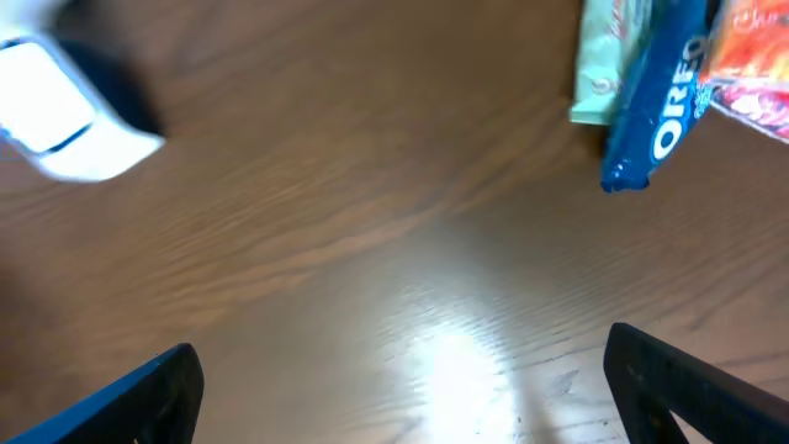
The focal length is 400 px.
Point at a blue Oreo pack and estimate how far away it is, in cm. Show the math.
Position in the image: (661, 105)
Edge pixels: (625, 87), (705, 110)
Size in the image = sqrt((705 - 625)^2 + (110 - 87)^2) = 83 px
Actual size: about 5.8 cm
Depth = focal length * actual size / size in the image = 400 * 5.8 / 83 = 28.0 cm
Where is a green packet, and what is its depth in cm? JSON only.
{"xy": [614, 22], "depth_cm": 29.1}
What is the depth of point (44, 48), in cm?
32.9
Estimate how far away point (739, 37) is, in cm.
23.9
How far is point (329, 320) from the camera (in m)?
0.410
